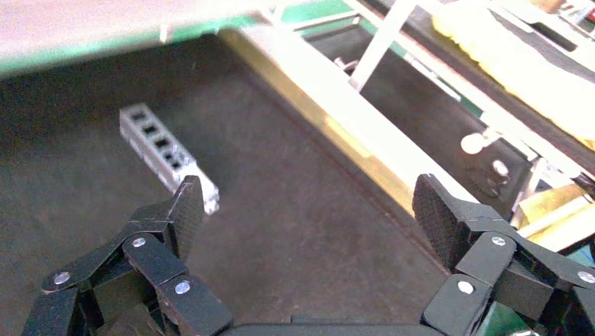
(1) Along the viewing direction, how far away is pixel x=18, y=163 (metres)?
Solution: 0.295 metres or so.
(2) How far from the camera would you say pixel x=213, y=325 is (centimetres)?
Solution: The depth is 7.4 centimetres.
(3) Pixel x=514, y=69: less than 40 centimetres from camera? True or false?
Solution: false
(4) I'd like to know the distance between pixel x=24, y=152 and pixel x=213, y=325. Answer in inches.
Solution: Just about 13.1 inches.
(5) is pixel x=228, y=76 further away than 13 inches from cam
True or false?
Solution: true
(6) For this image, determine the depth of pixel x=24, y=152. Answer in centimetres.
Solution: About 30.3 centimetres.
